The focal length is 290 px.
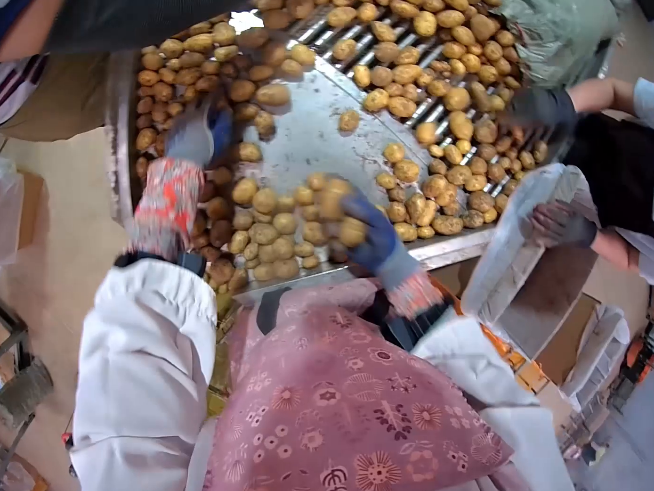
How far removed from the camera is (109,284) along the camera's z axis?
0.748 ft

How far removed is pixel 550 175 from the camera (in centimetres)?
51.4

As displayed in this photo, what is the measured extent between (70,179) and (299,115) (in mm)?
1306

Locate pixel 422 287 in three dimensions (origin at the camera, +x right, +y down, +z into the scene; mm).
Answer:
(136, 57, 390)

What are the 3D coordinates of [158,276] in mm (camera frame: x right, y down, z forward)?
(-172, 28, 259)

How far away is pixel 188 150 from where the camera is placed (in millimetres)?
331

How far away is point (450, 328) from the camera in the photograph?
36.2cm

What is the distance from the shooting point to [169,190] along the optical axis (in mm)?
291

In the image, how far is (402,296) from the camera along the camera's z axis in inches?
15.33

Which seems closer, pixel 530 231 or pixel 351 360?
pixel 351 360

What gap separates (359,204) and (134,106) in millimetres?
424

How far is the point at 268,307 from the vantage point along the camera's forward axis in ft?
1.397

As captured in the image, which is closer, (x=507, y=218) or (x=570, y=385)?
(x=507, y=218)

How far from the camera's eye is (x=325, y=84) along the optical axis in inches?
18.30

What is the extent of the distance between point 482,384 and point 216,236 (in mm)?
476

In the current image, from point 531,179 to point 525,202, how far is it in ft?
0.209

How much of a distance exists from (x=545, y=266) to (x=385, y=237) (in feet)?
2.185

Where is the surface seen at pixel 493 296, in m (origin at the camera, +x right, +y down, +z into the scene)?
(0.356, 0.100, 0.536)

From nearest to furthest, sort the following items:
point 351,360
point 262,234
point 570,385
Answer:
point 351,360, point 262,234, point 570,385

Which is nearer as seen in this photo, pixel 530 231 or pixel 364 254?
pixel 364 254

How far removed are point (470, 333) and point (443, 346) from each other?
0.046 m

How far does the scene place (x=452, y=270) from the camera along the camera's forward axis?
684 millimetres

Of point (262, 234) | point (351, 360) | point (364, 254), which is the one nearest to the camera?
point (351, 360)
